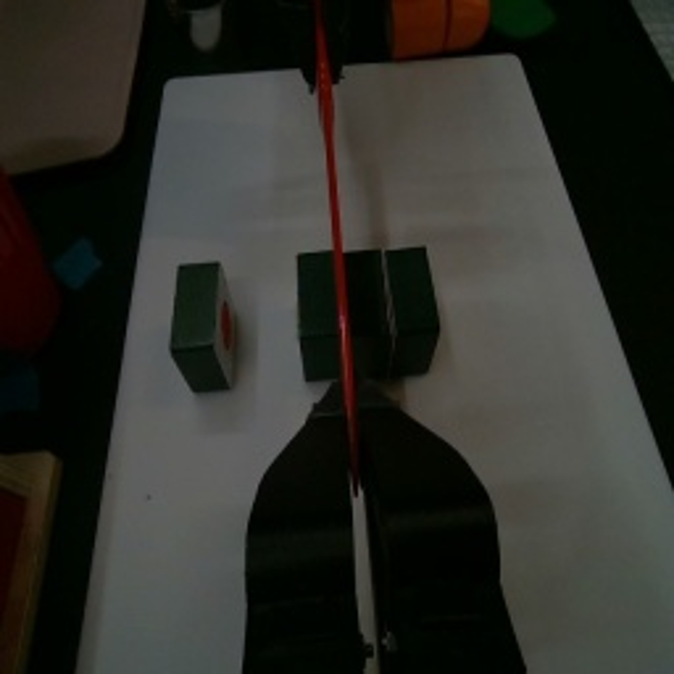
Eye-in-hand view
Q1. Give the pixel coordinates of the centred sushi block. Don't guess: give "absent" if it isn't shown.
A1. (364,311)

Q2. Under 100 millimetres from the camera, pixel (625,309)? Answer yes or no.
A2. no

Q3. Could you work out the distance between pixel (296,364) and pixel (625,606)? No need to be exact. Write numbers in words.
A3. one hundred sixty-one millimetres

